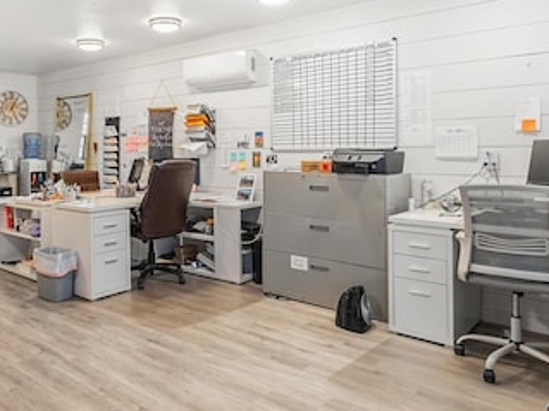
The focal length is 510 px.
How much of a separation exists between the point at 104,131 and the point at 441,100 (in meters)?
4.27

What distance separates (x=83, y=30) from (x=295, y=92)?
7.19 feet

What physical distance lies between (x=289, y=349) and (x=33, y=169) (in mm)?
5153

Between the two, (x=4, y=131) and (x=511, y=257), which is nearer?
(x=511, y=257)

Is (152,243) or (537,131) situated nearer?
(537,131)

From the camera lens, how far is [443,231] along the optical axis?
3.35 m

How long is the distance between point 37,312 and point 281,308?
1871mm

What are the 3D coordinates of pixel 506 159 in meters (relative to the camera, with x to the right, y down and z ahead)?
(1.57, -0.34, 3.69)

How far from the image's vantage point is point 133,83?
601 centimetres

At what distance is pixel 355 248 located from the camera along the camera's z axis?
3.94m

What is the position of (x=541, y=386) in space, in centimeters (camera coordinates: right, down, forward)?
(137, 92, 298)

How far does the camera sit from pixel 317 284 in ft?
13.6

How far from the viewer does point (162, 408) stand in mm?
2550

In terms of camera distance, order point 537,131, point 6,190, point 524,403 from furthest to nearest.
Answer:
point 6,190, point 537,131, point 524,403

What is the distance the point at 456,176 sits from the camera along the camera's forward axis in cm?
391

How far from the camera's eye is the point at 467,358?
330 cm

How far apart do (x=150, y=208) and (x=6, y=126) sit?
14.1 feet

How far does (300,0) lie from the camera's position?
406 centimetres

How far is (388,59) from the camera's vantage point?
411 centimetres

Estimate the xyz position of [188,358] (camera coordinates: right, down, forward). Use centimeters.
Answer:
(-53, 90, 312)

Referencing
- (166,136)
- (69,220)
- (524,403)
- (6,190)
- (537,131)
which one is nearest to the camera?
(524,403)

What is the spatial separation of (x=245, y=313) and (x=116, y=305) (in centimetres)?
102
